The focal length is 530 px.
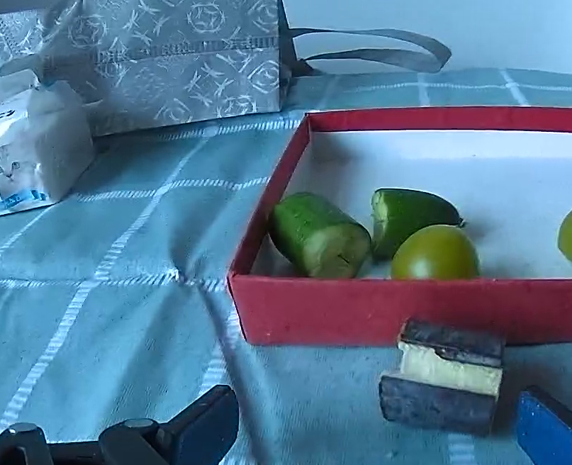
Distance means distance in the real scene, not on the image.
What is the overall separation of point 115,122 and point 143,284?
23.7 cm

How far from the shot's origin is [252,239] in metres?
0.23

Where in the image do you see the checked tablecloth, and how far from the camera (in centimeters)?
[51, 305], 25.6 centimeters

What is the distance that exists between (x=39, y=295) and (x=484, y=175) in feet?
0.88

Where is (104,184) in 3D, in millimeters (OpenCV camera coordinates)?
(-138, -37, 385)

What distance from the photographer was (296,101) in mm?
480

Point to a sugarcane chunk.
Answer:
[442,378]

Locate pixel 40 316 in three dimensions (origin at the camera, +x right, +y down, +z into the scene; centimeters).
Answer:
(-12.8, 4.0, 25.0)

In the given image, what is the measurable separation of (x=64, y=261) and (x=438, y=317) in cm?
21.5

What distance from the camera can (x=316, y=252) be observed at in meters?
0.22

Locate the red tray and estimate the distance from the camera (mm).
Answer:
(553, 305), 169 mm

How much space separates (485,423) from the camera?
0.486ft

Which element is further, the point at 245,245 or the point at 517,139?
the point at 517,139

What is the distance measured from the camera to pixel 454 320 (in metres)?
0.18

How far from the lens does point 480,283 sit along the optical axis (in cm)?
17.0

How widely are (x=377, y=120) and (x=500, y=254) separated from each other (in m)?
0.14

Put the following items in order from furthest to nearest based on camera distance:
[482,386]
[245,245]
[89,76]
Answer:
[89,76] > [245,245] > [482,386]

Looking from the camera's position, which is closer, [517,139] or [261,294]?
[261,294]

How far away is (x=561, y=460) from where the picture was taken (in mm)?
96

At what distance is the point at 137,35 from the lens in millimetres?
434
